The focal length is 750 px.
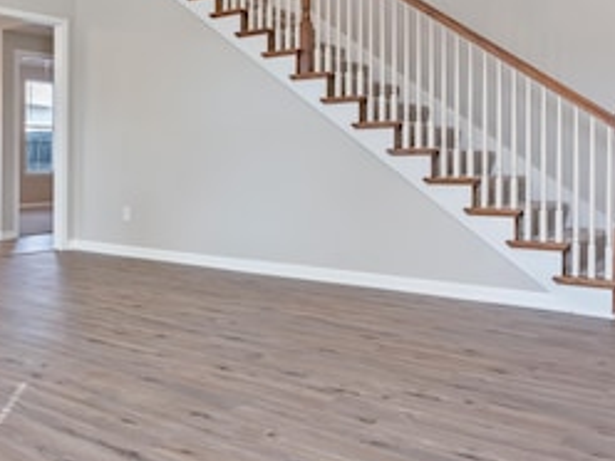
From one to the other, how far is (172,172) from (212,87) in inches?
31.7

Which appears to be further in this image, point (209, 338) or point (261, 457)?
point (209, 338)

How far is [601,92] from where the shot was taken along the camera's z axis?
5.69m

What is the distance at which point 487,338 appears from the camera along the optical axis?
4090 mm

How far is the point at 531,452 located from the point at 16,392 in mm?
1772

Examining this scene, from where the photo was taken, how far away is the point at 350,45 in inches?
232

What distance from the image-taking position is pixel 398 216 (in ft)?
17.5

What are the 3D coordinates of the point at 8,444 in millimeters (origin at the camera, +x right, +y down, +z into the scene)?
(-929, 671, 2245)

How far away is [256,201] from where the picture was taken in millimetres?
5870

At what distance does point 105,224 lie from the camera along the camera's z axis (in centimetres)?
673

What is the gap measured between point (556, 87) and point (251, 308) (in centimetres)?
218

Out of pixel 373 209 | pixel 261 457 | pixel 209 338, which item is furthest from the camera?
pixel 373 209

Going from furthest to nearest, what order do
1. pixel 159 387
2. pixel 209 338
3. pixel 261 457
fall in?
1. pixel 209 338
2. pixel 159 387
3. pixel 261 457

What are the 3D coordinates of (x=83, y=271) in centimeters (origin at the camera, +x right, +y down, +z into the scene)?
(-175, 32, 566)

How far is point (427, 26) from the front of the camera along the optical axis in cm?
572

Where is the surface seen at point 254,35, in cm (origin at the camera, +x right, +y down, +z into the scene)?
(-42, -149, 573)

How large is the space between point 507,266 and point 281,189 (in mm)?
1650

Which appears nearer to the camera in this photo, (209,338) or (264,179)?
(209,338)

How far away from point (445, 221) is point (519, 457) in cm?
278

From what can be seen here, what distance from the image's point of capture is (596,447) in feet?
8.72

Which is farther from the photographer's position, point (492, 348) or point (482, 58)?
point (482, 58)

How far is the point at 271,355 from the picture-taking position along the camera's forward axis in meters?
3.53

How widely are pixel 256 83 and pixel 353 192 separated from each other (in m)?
1.15
